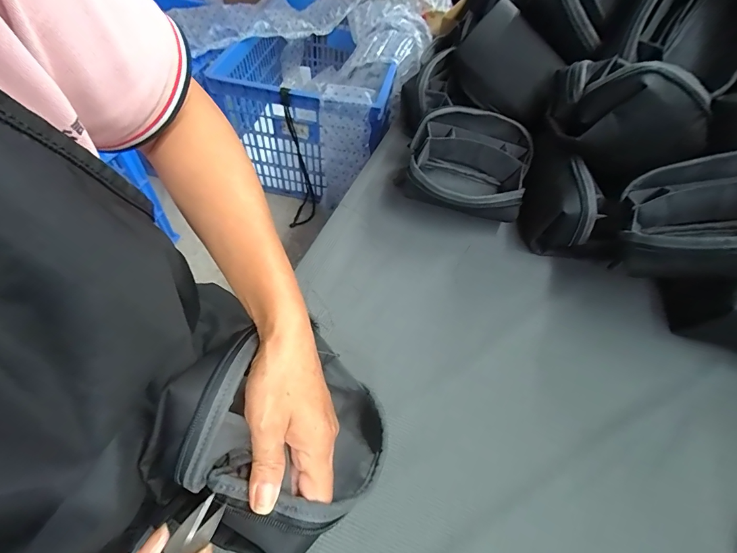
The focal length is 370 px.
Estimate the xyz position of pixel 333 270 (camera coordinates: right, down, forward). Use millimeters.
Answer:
(-46, -8, 478)

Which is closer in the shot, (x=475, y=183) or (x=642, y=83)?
(x=642, y=83)

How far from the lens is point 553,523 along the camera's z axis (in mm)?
349

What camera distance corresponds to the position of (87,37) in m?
0.185

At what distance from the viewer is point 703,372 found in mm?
428

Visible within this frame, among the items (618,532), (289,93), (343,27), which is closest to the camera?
(618,532)

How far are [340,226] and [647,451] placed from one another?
0.438 m

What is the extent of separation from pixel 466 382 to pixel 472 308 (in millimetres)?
100

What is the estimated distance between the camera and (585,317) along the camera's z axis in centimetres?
45.4

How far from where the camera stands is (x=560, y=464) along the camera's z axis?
1.211 feet

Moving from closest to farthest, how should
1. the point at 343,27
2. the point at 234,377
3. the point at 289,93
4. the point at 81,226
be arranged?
the point at 81,226 < the point at 234,377 < the point at 289,93 < the point at 343,27

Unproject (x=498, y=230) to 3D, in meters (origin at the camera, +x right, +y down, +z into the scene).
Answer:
(0.190, -0.068, 0.535)

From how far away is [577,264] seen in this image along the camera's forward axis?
50.5cm

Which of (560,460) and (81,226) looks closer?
(81,226)

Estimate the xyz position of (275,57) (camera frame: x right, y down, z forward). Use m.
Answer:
(-0.531, -1.247, 2.084)

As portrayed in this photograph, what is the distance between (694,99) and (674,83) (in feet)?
0.125

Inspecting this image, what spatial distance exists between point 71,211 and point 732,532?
0.556 metres

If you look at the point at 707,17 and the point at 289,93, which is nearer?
the point at 707,17

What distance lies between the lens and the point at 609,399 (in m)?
0.408

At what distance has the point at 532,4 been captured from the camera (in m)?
0.564

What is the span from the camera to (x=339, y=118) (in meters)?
1.364

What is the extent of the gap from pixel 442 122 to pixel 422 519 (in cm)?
49.0

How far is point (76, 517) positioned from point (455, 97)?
67.5 cm
